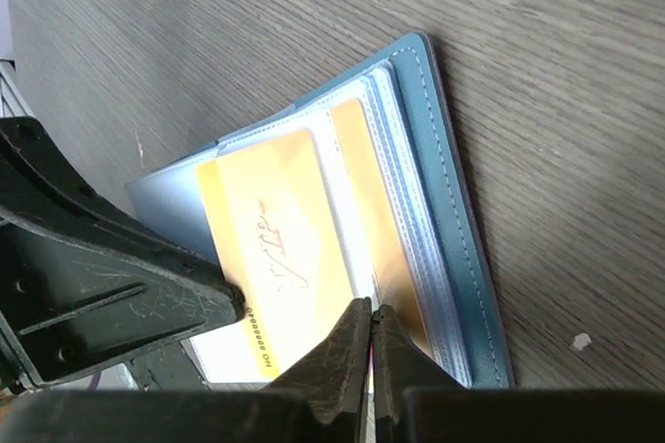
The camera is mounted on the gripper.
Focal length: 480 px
[request] Gripper aimed at the blue cover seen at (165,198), within 5 centimetres? Write 1 for yes and 0 for no.
[reply] 0
[request] How far ahead of the fingertips is the blue cover, measured along the gripper's pointing direction?
[reply] 7.7 centimetres
